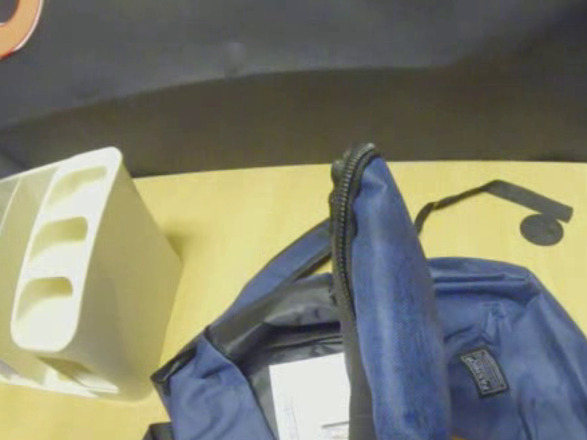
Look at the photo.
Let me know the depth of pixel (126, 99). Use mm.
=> ~628 mm
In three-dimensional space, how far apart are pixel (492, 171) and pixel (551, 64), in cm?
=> ~20 cm
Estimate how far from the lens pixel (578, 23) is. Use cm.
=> ~37 cm
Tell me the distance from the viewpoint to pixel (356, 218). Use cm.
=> ~14 cm
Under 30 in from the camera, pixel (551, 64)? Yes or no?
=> yes
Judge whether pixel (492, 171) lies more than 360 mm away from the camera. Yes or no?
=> yes
